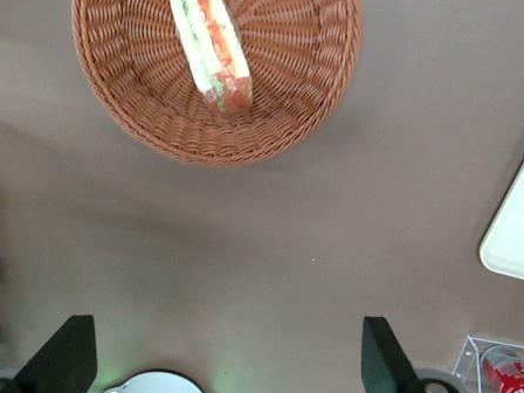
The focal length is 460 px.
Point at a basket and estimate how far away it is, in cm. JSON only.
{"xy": [310, 66], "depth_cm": 50.9}
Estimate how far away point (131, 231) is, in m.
0.611
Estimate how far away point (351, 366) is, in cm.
68.6
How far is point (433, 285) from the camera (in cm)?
62.9
